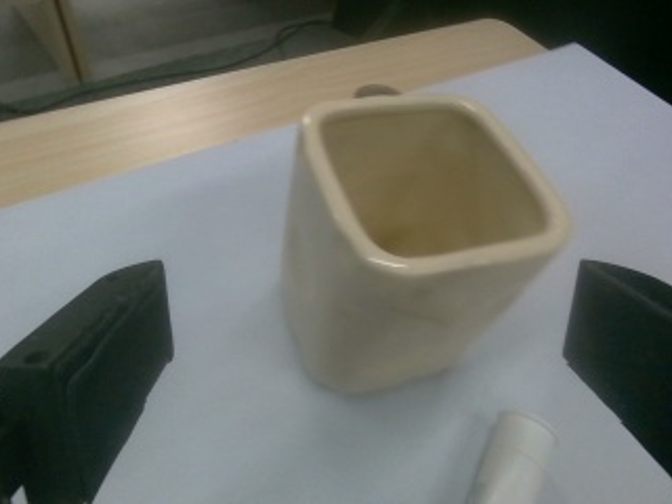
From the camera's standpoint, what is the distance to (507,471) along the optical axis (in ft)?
0.611

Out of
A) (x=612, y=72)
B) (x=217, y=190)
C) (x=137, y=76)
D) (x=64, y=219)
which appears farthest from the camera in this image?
(x=137, y=76)

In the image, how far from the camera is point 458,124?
18.5 cm

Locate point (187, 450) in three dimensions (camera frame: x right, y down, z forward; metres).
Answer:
(-0.061, 0.082, 0.184)

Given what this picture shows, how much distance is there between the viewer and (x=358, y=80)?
15.97 inches

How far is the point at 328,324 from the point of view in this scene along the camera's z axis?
165 mm

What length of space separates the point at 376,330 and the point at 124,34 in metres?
1.684

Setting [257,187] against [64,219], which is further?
[257,187]

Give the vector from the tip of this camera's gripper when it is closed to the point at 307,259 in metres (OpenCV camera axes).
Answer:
(-0.017, -0.004, 0.056)

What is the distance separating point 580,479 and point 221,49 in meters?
1.624

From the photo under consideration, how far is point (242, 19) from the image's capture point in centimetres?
165.9

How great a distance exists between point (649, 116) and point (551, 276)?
247mm

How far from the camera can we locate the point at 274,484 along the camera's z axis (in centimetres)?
18.3

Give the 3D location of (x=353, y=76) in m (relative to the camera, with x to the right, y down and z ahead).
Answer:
(0.016, -0.158, 0.409)

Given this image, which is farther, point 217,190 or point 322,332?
point 217,190

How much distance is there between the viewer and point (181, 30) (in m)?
1.553

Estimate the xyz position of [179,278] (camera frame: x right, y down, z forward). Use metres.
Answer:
(-0.080, 0.013, 0.230)

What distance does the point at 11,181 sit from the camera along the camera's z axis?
276 mm

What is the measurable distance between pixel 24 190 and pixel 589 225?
1.210ft

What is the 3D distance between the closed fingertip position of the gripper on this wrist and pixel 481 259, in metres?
0.043

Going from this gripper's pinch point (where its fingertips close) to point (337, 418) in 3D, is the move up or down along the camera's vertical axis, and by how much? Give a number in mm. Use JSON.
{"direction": "down", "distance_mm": 68}

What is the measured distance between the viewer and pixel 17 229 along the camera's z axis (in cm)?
23.0

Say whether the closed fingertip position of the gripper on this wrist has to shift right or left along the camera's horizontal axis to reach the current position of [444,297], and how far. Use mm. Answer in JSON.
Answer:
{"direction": "right", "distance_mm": 27}

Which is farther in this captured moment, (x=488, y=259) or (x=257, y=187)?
(x=257, y=187)

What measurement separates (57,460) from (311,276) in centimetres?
11.3

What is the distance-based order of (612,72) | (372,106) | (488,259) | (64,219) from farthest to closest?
(612,72) > (64,219) > (372,106) > (488,259)

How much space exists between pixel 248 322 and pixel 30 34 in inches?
64.69
